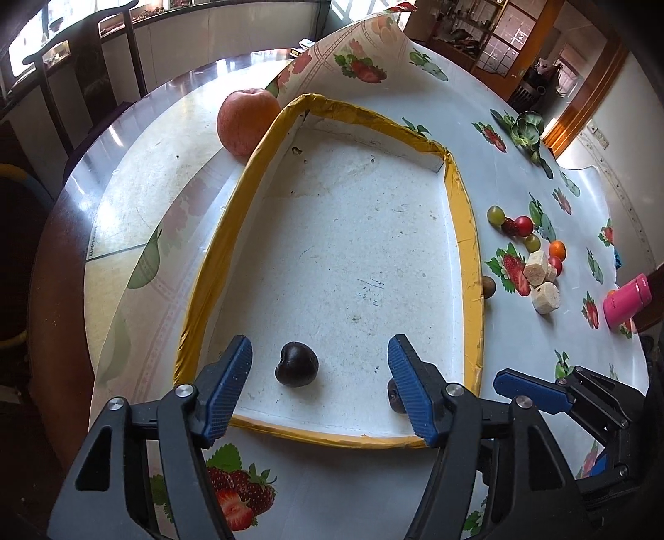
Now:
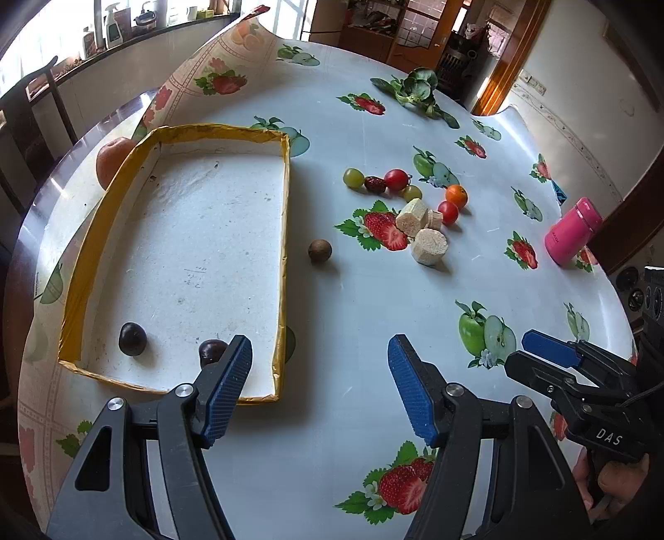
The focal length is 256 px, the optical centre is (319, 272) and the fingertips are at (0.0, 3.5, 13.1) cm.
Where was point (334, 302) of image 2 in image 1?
[488, 341]
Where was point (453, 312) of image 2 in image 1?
[553, 359]
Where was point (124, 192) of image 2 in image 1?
[270, 158]
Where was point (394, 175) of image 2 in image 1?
[524, 222]
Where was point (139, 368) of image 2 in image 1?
[293, 400]
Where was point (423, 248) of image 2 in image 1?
[547, 300]
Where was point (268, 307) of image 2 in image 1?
[446, 339]
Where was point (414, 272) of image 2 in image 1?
[534, 319]
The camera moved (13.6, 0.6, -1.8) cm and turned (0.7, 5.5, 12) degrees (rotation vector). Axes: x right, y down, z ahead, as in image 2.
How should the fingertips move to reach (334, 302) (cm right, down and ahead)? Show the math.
Same point in image 1: (488, 341)
Lens distortion: too large to triangulate
Depth by eye ≈ 22.7 cm
Right of the camera = (x - centre x) × depth / focal length = (334 - 319) × 22.7 / 256 = 1.3 cm
Down from the camera = (y - centre y) × depth / focal length = (302 - 272) × 22.7 / 256 = 2.7 cm
Offset = (right, down, depth) - fingertips = (1.3, 2.7, 22.7) - (0.0, 3.5, 13.1) = (1.3, -0.8, 9.6) cm
Would the fingertips close on that exact spot? no
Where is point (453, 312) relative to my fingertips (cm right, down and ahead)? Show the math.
Same point in image 1: (553, 359)
Lens distortion: too large to triangulate
Depth by eye ≈ 23.9 cm
Right of the camera ≈ 14.0 cm
Down from the camera ≈ 4.1 cm
Offset = (right, down, depth) - fingertips = (14.0, 4.1, 23.9) - (0.0, 3.5, 13.1) = (14.0, 0.6, 10.8) cm
Would the fingertips close on that exact spot? no
